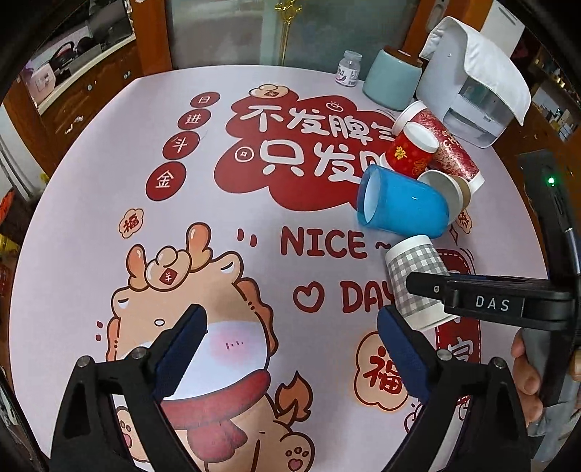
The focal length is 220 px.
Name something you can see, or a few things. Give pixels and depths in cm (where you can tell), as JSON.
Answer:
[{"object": "small bottle", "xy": [349, 68], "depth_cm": 36.1}, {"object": "white appliance", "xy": [468, 84]}, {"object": "teal jar", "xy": [392, 80], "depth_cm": 32.2}]

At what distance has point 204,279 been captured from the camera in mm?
201

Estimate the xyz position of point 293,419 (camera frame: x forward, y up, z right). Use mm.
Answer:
(156, -156, 4)

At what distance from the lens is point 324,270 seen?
219 millimetres

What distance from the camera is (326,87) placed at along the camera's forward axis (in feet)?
1.270

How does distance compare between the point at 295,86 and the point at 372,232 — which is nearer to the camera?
the point at 372,232

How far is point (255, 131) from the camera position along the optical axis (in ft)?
0.963

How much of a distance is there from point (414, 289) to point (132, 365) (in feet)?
0.619

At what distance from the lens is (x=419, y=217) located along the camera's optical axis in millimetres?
204

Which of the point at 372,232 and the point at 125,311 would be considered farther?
the point at 372,232

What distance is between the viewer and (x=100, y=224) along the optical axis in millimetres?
206

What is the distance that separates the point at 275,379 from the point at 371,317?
0.362ft

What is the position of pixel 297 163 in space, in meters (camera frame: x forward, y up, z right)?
(0.274, 0.106, 0.010)

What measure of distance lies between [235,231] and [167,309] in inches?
4.12

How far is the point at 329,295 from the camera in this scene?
0.209m

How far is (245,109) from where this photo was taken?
31.7 centimetres

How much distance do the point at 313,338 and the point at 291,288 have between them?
0.171 feet

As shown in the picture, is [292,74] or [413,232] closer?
[413,232]
